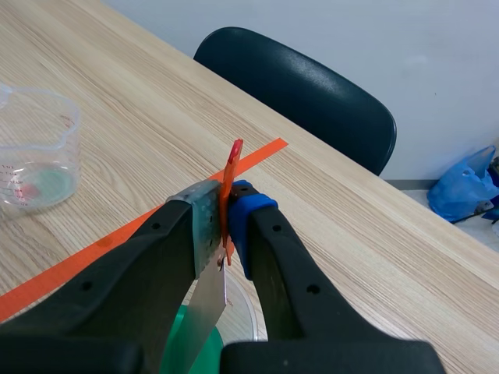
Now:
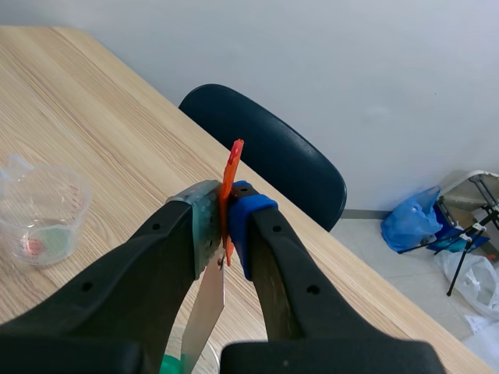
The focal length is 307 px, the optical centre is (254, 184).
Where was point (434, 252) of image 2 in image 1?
[492, 222]
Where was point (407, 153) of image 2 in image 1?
[454, 110]
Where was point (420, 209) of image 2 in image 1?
[473, 173]
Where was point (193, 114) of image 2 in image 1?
[210, 63]
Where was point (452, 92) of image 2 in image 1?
out of view
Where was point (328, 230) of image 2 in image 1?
[377, 173]
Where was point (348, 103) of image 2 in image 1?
[382, 54]
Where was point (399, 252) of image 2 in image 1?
[451, 222]
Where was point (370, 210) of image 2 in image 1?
[415, 180]
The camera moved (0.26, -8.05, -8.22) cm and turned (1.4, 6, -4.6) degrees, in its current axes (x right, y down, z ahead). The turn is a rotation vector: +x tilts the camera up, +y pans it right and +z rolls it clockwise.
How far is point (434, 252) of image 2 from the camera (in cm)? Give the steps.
Match in image 1: (492, 222)
Lens distortion: small
Without the rotation = (492, 222) rotated by (-1.4, -6, 4.6) degrees = (441, 243)
Shift in y = 243 - 252 = -9 px, too small to triangulate
Depth ~ 203.7 cm
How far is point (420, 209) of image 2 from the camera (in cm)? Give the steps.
Match in image 1: (473, 173)
Lens distortion: small
Without the rotation = (473, 173) rotated by (-1.4, -6, 4.6) degrees = (428, 196)
Shift in y = 196 - 209 = -13 px
Pixels from centre = 196 - 184 = 12 px
Depth = (focal length * move down - pixels from centre * move ahead) / shift = (307 * (-8.05) - 12 * (-8.22)) / (-13) = (-2471.35 - (-98.64)) / (-13) = -2372.71 / (-13) = 182.5 cm
